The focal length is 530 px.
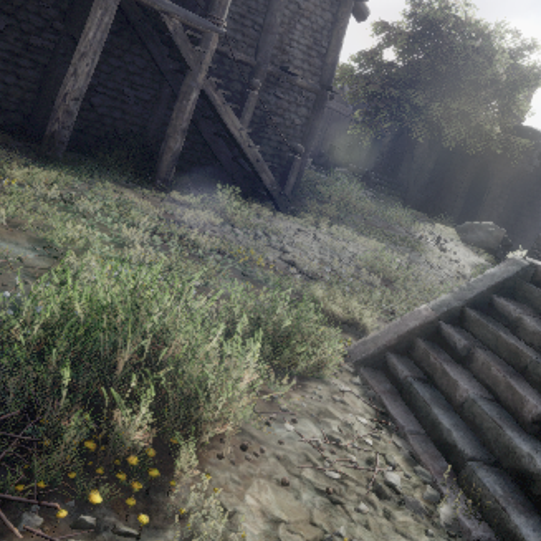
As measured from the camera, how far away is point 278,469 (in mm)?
3689

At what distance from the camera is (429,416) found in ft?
15.6

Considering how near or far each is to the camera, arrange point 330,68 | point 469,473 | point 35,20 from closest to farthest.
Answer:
point 469,473 < point 35,20 < point 330,68

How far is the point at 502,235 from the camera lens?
20095 mm

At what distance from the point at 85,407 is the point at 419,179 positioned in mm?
26526

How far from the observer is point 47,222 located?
6.74m

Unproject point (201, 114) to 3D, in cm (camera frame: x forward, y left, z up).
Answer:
(1375, 186, 423)

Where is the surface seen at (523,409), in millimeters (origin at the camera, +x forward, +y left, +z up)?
(4331, -1976, -1032)

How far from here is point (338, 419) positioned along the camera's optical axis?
15.0ft

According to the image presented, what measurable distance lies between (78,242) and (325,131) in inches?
1681

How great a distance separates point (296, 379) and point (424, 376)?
4.29ft

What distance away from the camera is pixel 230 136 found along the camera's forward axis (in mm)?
12441

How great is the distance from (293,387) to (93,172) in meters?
7.21

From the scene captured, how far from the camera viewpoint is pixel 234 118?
477 inches

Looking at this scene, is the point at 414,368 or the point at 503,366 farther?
the point at 414,368

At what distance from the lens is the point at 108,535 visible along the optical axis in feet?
9.08

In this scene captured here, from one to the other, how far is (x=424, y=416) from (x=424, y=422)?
5 cm

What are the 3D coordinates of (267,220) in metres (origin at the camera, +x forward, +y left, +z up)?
(12.19, 0.06, 1.22)

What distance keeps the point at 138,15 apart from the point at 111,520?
11.9 meters

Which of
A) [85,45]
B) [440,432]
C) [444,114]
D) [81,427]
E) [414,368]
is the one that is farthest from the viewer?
[444,114]

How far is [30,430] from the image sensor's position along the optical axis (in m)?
3.09

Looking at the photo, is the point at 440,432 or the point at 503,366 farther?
the point at 503,366

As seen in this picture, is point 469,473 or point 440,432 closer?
point 469,473
